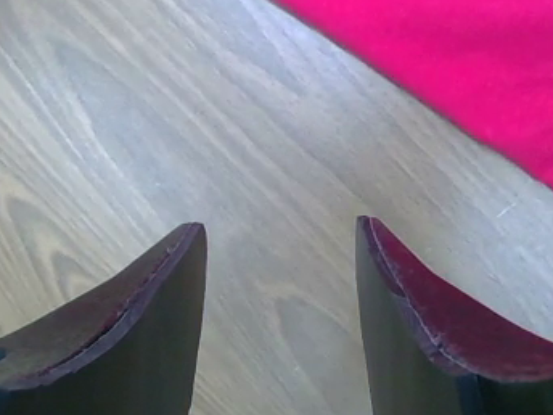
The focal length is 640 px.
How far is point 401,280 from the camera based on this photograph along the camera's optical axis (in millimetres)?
103

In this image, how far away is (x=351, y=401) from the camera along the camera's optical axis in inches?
10.63

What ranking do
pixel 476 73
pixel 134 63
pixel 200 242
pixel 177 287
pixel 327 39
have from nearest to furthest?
pixel 177 287, pixel 200 242, pixel 476 73, pixel 327 39, pixel 134 63

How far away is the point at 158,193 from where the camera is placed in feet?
0.945

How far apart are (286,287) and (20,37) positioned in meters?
0.174

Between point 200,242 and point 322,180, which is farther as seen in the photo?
point 322,180

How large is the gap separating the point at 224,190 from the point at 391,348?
0.198m

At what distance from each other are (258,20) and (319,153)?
65mm

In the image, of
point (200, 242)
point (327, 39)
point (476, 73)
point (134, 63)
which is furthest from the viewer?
point (134, 63)

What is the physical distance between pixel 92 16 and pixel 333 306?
17.2 cm

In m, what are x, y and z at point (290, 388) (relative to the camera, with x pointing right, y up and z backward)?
(0.006, -0.076, -0.276)

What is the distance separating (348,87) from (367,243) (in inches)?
6.13

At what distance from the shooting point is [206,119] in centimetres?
28.2

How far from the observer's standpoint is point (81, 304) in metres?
0.098

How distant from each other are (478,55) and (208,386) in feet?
0.591

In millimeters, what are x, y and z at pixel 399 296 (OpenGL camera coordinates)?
(19, -13, -96)

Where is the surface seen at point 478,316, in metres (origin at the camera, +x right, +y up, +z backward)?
(0.028, -0.015, -0.089)

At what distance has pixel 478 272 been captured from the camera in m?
0.256

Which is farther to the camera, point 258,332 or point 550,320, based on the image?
point 258,332

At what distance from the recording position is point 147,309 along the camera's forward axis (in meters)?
0.094

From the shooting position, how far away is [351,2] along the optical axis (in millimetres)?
257

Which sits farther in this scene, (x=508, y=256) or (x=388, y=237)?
(x=508, y=256)

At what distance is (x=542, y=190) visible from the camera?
0.817ft
